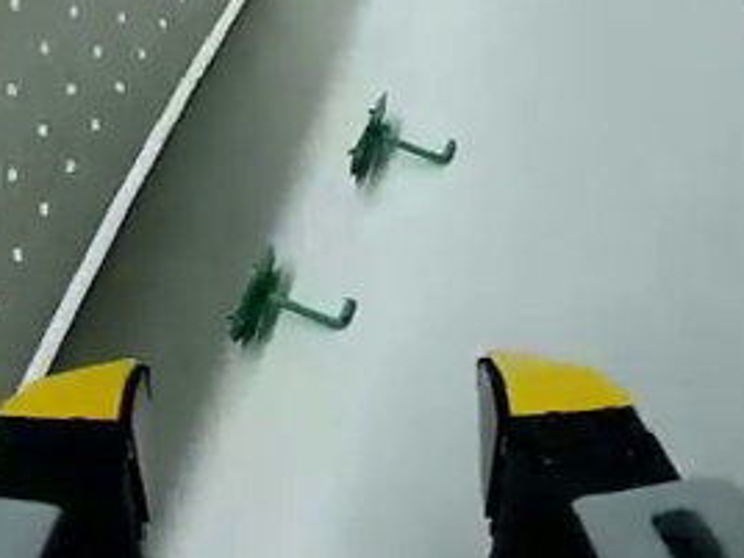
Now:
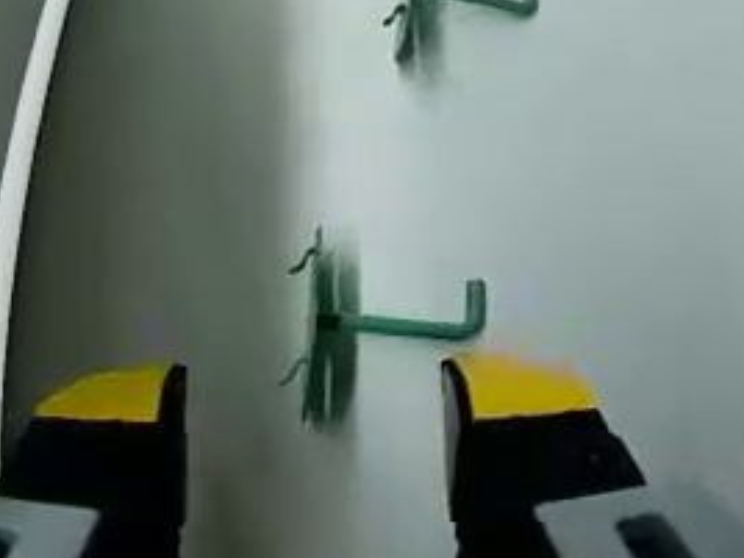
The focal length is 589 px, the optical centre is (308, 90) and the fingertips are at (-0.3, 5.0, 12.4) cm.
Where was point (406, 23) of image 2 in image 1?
[362, 153]
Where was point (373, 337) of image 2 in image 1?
[289, 312]
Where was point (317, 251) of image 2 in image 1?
[269, 259]
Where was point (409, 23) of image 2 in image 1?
[366, 154]
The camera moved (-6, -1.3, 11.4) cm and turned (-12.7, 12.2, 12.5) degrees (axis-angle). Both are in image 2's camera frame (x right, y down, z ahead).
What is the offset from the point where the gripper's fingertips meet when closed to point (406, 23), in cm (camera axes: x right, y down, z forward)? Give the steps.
Same point in image 1: (362, 153)
Lens distortion: small
Corrected for the turn = (362, 153) rotated by (12.7, -12.2, -12.5) degrees = (235, 23)
Disparity in x = 235 - 406 = -171 px
Pixels from centre = 235 - 308 = -73 px
Depth = (focal length · move right - pixels from centre · move ahead) / disparity = (589 · (-6) - (-73) · 11.4) / (-171) = (-3534 - (-832.2)) / (-171) = -2701.8 / (-171) = 15.8 cm
Right of the camera = (x - centre x) · depth / focal length = (406 - 308) · 15.8 / 589 = 2.6 cm
Down from the camera = (y - centre y) · depth / focal length = (23 - 90) · 15.8 / 589 = -1.8 cm
Offset = (right, down, depth) - fingertips = (2.6, -1.8, 15.8) - (-0.3, 5.0, 12.4) = (2.9, -6.8, 3.4) cm
If I closed now, would that point be between the fingertips? no
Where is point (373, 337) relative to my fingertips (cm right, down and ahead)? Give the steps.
Same point in image 1: (289, 312)
Lens distortion: noticeable, but triangulation still works here
Corrected for the turn = (289, 312) rotated by (12.7, -12.2, -12.5) degrees = (200, 188)
Disparity in x = 200 - 373 = -173 px
Pixels from centre = 200 - 308 = -108 px
Depth = (focal length · move right - pixels from centre · move ahead) / disparity = (589 · (-6) - (-108) · 11.4) / (-173) = (-3534 - (-1231.2)) / (-173) = -2302.8 / (-173) = 13.3 cm
Right of the camera ≈ 1.6 cm
Down from the camera ≈ 6.0 cm
Offset = (right, down, depth) - fingertips = (1.6, 6.0, 13.3) - (-0.3, 5.0, 12.4) = (1.9, 1.0, 0.9) cm
If I closed now, would that point be between the fingertips? maybe
